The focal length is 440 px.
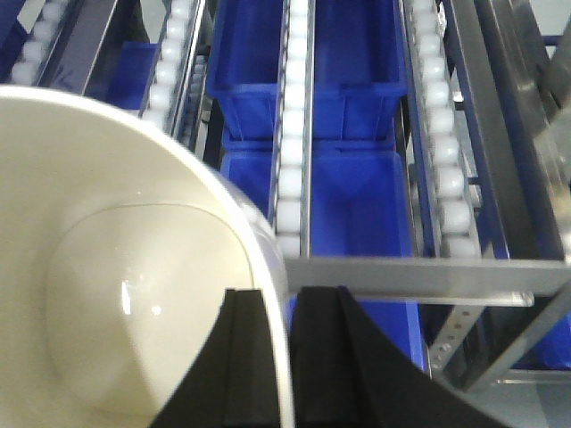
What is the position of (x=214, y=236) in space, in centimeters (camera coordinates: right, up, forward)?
(-2.8, -1.5, 17.7)

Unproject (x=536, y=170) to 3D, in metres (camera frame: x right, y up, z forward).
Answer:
(0.224, 0.026, 0.401)

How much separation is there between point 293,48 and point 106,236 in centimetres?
37.4

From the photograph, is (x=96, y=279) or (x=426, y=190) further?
(x=426, y=190)

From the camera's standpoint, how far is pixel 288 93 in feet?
1.534

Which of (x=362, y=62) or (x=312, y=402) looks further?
(x=362, y=62)

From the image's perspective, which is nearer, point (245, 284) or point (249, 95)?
point (245, 284)

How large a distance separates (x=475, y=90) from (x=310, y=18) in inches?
7.95

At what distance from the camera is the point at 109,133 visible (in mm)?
130

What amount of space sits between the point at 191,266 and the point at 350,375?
105 millimetres

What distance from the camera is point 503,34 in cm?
49.2

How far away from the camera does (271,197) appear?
433mm

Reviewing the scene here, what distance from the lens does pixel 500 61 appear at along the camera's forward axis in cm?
48.6

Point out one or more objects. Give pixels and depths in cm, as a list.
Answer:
- cream-white glossy plastic tub (117, 277): 18.0 cm

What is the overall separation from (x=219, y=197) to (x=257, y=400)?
0.051 metres

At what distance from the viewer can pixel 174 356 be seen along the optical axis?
6.94 inches

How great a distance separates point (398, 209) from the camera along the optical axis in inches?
31.08

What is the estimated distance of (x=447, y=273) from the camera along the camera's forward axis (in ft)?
1.335
